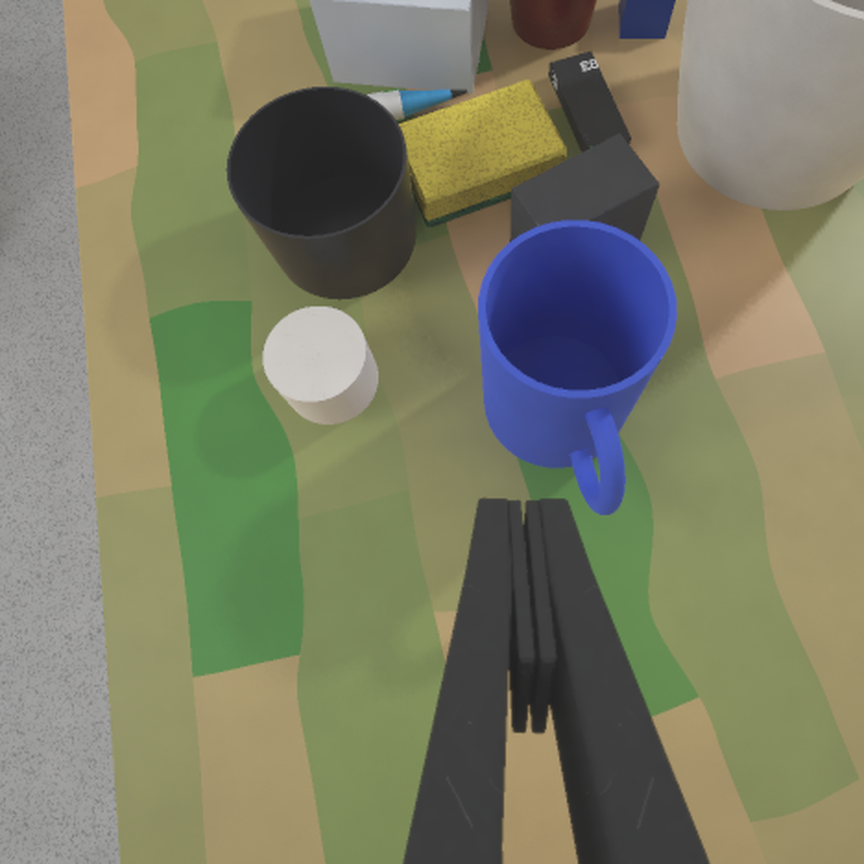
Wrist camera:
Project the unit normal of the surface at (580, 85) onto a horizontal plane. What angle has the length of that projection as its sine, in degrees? 0
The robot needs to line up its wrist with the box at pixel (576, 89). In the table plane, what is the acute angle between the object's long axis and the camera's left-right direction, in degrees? 74
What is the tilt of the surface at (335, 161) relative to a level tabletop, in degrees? 87
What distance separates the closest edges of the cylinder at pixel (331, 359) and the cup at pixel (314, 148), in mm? 22
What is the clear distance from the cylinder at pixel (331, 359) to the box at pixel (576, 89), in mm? 177
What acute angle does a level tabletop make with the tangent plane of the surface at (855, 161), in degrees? 80
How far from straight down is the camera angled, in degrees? 18
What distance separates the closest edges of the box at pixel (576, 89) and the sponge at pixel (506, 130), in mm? 16
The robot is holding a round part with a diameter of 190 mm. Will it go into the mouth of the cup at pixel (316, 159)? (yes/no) no
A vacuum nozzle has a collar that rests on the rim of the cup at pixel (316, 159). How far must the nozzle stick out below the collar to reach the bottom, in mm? 63
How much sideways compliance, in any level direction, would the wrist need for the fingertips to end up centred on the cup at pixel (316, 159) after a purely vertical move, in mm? 233
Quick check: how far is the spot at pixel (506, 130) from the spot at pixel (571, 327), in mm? 126
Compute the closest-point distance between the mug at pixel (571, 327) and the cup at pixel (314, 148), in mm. 76
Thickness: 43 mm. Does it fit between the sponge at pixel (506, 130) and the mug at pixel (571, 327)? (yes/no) yes
